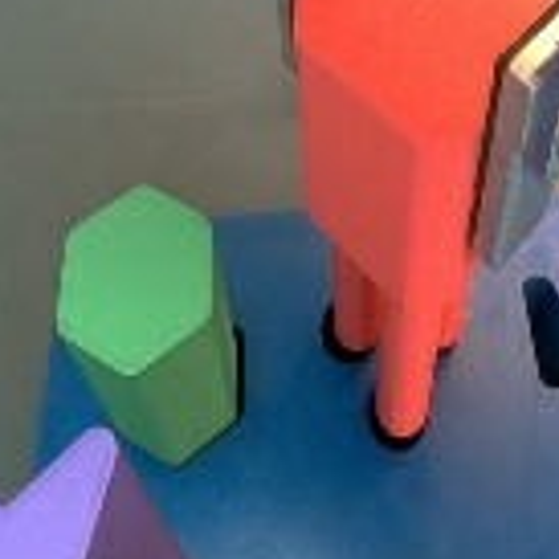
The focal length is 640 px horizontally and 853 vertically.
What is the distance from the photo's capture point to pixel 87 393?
0.207m

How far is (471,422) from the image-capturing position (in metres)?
0.195

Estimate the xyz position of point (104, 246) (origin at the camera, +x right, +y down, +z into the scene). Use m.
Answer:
(-0.044, -0.006, 0.168)

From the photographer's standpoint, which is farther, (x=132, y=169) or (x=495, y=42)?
(x=132, y=169)

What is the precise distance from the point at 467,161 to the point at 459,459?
9.7 cm

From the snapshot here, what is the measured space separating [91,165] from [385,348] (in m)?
0.185

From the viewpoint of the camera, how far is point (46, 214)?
0.974ft

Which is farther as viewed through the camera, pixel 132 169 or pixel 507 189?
pixel 132 169

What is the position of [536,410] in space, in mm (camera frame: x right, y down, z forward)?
(81, 31, 195)

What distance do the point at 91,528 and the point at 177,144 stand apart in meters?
0.232

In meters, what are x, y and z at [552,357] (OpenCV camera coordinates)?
(0.102, 0.022, 0.229)

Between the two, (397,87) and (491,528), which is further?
(491,528)

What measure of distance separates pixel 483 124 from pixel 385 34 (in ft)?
0.081

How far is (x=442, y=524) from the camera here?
18.4cm

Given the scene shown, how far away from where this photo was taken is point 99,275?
164 millimetres

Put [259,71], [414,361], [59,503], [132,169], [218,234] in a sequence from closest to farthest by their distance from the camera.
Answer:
[59,503] → [414,361] → [218,234] → [132,169] → [259,71]

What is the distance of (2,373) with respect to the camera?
0.268m

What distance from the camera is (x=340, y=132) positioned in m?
0.129

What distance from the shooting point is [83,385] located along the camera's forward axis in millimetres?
208

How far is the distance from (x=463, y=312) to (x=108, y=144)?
0.189 meters

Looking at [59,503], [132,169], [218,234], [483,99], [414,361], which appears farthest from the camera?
[132,169]

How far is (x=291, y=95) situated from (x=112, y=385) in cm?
18.2

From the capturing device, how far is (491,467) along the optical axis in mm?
189
